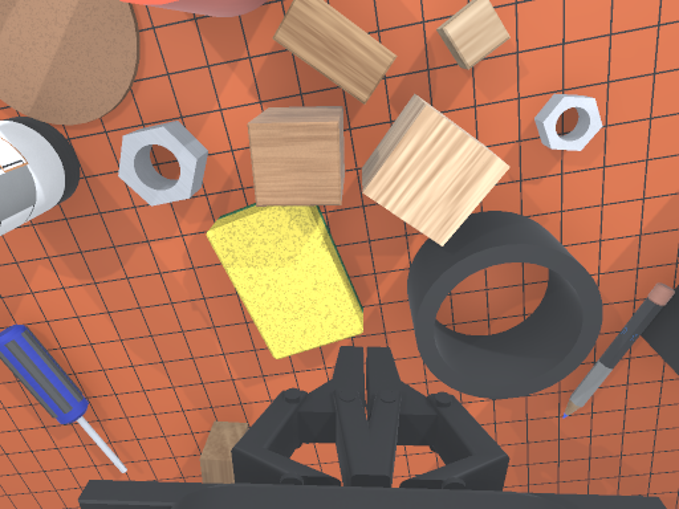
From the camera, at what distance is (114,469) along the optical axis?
0.369 m

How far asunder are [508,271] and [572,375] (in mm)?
95

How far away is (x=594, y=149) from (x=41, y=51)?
11.53 inches

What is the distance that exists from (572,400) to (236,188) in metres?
0.259

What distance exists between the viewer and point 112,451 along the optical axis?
34.5cm

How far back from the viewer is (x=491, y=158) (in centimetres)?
20.7

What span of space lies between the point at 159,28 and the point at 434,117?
0.479 feet

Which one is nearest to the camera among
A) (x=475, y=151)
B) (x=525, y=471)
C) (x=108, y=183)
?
(x=475, y=151)

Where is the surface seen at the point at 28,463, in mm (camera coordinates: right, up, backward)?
(-247, -166, -370)

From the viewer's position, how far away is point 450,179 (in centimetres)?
21.2

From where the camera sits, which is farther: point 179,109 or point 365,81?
point 179,109

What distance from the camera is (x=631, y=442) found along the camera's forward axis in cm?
33.5

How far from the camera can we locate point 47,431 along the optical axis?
1.162 ft

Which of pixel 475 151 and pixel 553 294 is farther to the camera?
pixel 553 294

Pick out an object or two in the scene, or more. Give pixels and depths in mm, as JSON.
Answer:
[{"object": "block", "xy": [297, 155], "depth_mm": 203}, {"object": "cube", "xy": [430, 171], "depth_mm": 211}, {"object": "sponge", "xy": [288, 276], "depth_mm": 259}, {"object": "nut", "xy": [147, 175], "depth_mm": 255}]

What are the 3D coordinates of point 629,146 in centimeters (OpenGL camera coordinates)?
(15.5, 5.8, -24.9)

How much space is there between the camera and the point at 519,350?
27.9cm

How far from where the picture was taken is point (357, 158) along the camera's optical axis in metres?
0.257
